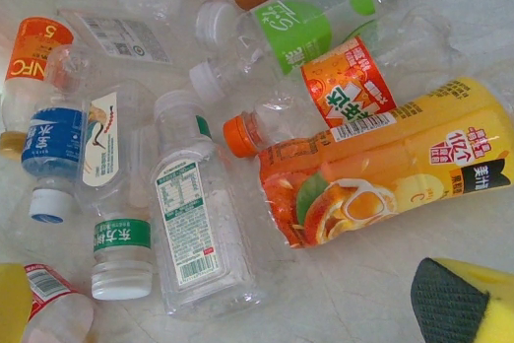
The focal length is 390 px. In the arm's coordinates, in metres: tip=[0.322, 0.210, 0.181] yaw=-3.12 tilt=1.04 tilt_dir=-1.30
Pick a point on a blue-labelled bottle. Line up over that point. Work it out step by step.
Blue-labelled bottle: pixel (49, 159)
Spot straight below the gripper: (332, 328)
Error right in the picture ≈ -0.194 m
Error up in the picture ≈ 0.125 m
Picture right, in the arm's axes = (cos(yaw), sin(yaw)) = (cos(-3.12), sin(-3.12)) = (-1.000, -0.022)
Picture up, in the arm's axes = (-sin(yaw), cos(yaw)) = (0.022, -1.000)
Move = error right × picture right + error up × picture up = -0.194 × (-1.000, -0.022) + 0.125 × (0.022, -1.000) = (0.197, -0.121) m
Target = tip + move = (0.322, 0.210) + (0.197, -0.121) = (0.519, 0.089) m
Length of the move = √(0.197² + (-0.121)²) = 0.231 m
Lined up already (within 0.02 m)? 0.231 ≥ 0.02, so no
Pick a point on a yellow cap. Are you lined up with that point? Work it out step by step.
Yellow cap: pixel (13, 139)
Spot straight below the gripper: (332, 328)
Error right in the picture ≈ -0.265 m
Error up in the picture ≈ 0.168 m
Picture right, in the arm's axes = (cos(yaw), sin(yaw)) = (cos(-3.12), sin(-3.12)) = (-1.000, -0.022)
Picture up, in the arm's axes = (-sin(yaw), cos(yaw)) = (0.022, -1.000)
Move = error right × picture right + error up × picture up = -0.265 × (-1.000, -0.022) + 0.168 × (0.022, -1.000) = (0.269, -0.162) m
Target = tip + move = (0.322, 0.210) + (0.269, -0.162) = (0.591, 0.048) m
Length of the move = √(0.269² + (-0.162)²) = 0.314 m
Lined up (within 0.02 m)? 0.314 ≥ 0.02, so no
